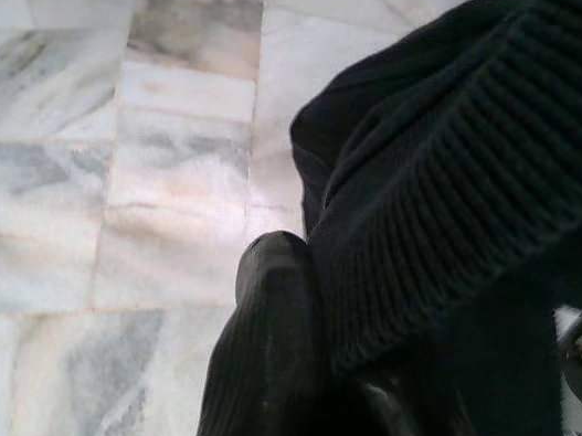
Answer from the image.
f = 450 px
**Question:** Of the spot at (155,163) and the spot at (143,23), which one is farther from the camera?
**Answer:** the spot at (143,23)

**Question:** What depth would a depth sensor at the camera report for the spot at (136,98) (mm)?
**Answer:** 932 millimetres

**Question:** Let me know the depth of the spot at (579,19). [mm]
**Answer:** 64 millimetres

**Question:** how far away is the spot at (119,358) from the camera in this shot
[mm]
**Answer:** 738 millimetres

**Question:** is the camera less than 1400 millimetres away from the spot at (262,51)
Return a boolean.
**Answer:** true

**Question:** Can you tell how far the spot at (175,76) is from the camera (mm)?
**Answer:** 954 millimetres

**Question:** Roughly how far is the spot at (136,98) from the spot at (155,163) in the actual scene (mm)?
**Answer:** 166 millimetres

